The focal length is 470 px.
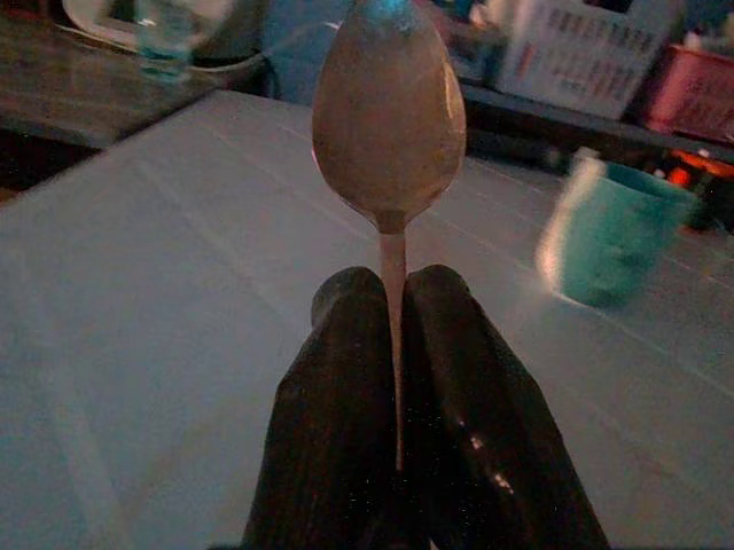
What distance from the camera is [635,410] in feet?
0.752

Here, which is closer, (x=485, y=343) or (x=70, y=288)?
(x=485, y=343)

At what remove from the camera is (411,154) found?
0.115 meters

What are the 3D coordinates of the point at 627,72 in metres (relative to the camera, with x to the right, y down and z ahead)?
(0.365, -0.271, 0.640)

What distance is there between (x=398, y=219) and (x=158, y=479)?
112 millimetres

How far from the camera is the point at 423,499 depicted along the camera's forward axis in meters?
0.066

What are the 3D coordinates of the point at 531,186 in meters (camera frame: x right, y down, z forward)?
(0.196, -0.097, 0.548)

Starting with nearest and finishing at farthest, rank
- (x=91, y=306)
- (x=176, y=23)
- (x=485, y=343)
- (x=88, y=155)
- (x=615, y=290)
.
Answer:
(x=485, y=343) < (x=91, y=306) < (x=615, y=290) < (x=88, y=155) < (x=176, y=23)

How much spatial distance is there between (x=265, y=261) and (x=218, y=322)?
6.4 centimetres

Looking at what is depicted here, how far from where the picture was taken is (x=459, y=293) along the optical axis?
0.081m

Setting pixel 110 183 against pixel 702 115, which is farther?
pixel 702 115

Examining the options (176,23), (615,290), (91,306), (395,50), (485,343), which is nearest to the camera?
(485,343)

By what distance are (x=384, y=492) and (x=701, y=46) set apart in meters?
0.798

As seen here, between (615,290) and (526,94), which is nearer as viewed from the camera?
(615,290)

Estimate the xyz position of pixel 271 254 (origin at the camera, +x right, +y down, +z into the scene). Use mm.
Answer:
(-58, -8, 279)

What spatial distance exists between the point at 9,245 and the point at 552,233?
319 mm

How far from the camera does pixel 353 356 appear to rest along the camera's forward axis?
0.216 feet

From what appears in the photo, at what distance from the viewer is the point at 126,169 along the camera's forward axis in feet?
1.141

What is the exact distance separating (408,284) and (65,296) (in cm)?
18.4

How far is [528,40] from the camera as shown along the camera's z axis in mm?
623

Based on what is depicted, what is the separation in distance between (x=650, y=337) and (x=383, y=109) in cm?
26.9

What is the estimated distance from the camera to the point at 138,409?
0.542 feet

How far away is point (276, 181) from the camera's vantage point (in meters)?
0.386
